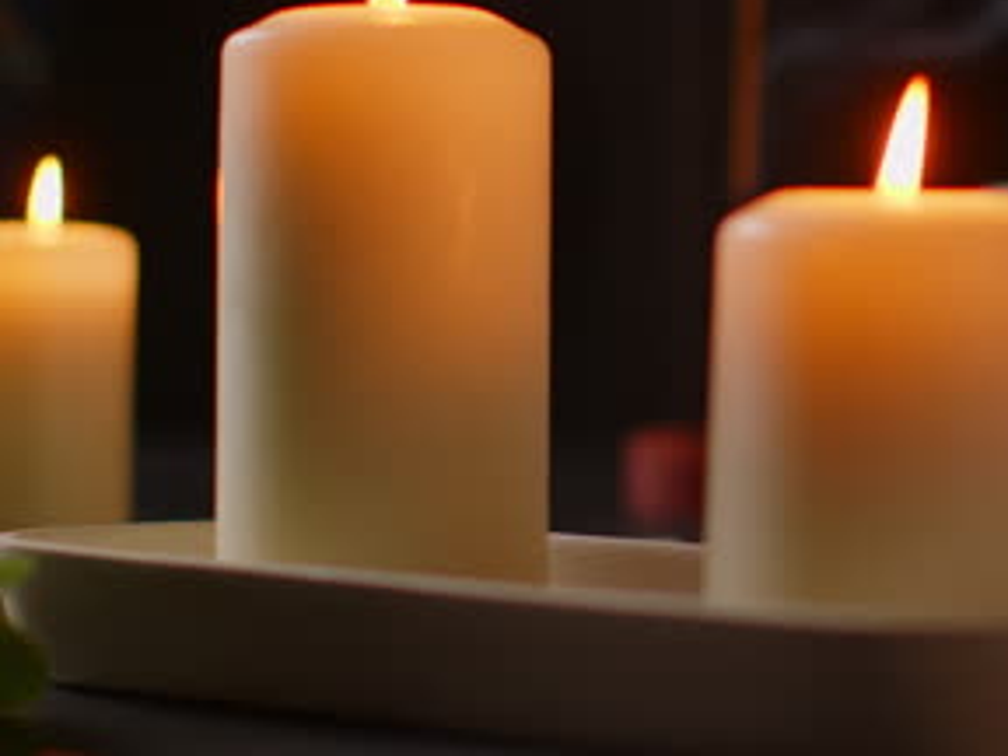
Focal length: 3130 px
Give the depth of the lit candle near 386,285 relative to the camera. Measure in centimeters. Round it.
That's 61 centimetres.

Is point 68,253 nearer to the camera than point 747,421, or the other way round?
Going with point 747,421.

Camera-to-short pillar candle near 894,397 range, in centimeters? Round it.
Depth: 54 centimetres.

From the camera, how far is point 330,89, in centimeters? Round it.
Close to 61 centimetres.

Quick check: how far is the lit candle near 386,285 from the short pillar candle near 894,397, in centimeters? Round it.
12 centimetres

